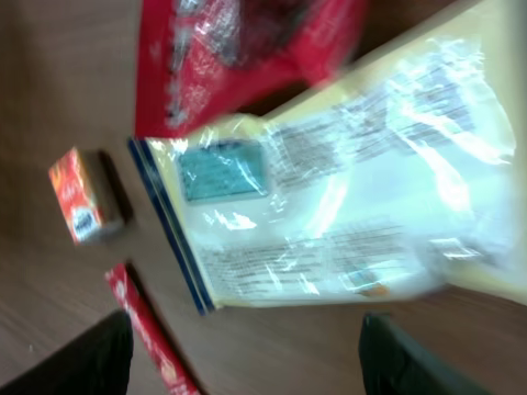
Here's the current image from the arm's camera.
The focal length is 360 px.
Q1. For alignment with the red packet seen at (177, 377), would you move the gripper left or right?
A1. Left

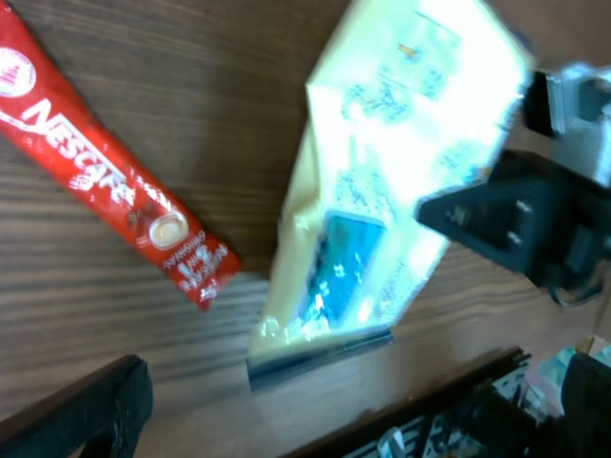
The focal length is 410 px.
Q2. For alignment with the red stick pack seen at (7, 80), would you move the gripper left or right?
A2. Left

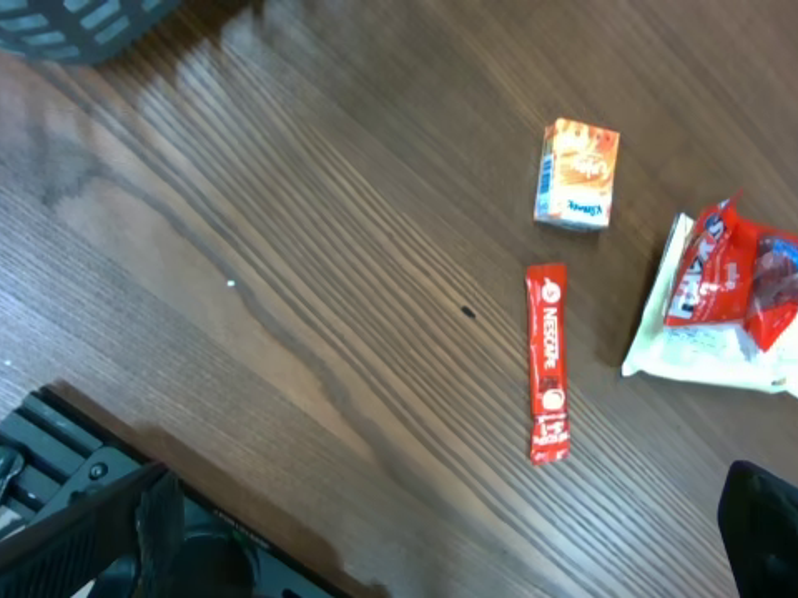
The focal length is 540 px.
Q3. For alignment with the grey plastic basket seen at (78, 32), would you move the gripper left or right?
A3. Left

